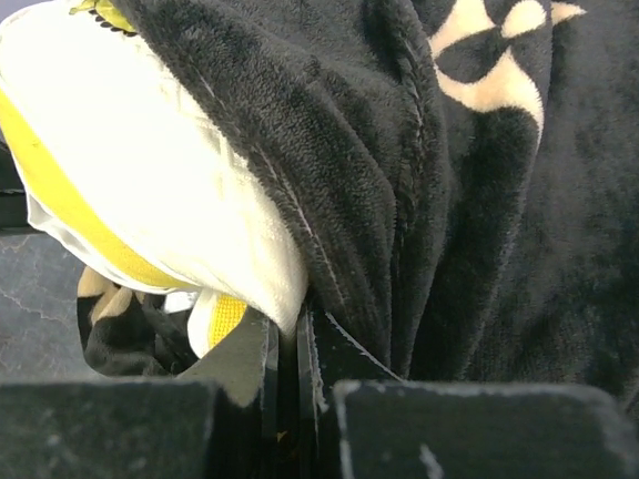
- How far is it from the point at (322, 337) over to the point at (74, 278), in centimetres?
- Approximately 41.6 cm
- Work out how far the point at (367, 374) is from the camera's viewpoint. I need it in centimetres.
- Approximately 8.0 cm
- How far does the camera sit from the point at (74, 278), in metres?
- Approximately 0.442 m
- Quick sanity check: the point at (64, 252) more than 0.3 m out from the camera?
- Yes
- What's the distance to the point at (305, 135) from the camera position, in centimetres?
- Approximately 10.9 cm
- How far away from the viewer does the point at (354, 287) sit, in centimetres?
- Approximately 11.5 cm
